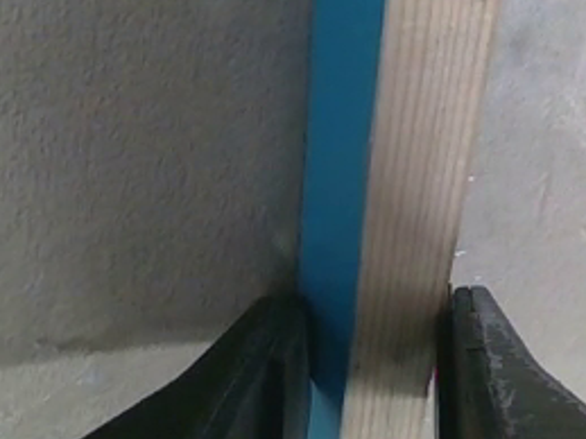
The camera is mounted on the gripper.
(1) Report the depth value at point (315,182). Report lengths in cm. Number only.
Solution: 13.2
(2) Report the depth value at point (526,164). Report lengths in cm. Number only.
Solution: 15.0
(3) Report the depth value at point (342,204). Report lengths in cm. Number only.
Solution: 12.6
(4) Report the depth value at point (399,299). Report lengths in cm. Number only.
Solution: 13.2
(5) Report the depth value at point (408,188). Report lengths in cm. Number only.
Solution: 12.1
